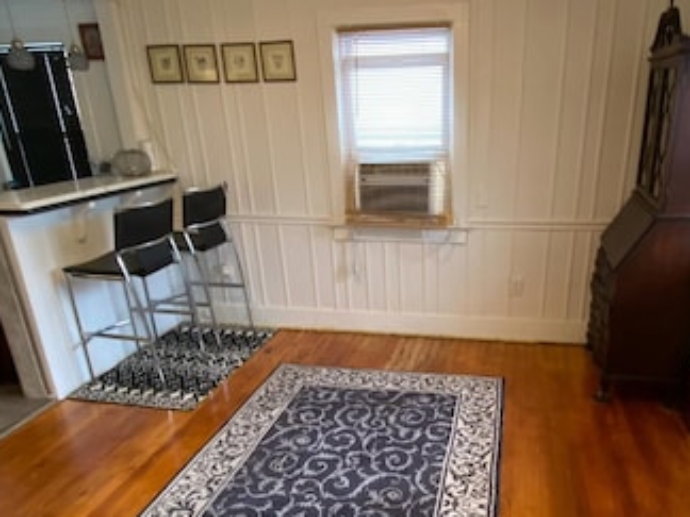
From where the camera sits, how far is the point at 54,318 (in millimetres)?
3109

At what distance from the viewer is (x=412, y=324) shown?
11.9 ft

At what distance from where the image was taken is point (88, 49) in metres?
4.11

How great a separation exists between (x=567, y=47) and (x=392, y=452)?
230cm

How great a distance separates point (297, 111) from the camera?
3.58 m

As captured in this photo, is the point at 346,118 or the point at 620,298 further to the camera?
the point at 346,118

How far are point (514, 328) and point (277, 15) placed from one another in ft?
7.62

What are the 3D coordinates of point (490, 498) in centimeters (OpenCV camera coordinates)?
(57, 94, 199)

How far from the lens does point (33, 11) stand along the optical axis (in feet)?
13.9

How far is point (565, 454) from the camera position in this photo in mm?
2236

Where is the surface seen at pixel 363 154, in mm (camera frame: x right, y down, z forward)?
(147, -609, 3522)

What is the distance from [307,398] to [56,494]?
115 cm

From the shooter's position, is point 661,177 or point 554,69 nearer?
point 661,177

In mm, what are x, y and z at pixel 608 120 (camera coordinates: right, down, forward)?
(1466, -747, 3003)

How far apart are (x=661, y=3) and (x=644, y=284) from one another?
1.48 meters

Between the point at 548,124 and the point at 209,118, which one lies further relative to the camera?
the point at 209,118

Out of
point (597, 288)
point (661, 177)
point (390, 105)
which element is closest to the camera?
point (661, 177)

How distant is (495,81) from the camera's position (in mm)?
3158

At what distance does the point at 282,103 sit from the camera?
3602 mm

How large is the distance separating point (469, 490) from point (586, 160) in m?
2.00

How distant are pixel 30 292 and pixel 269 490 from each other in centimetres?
165

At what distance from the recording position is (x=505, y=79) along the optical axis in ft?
10.3

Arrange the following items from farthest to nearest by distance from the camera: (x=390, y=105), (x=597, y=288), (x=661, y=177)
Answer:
(x=390, y=105), (x=597, y=288), (x=661, y=177)
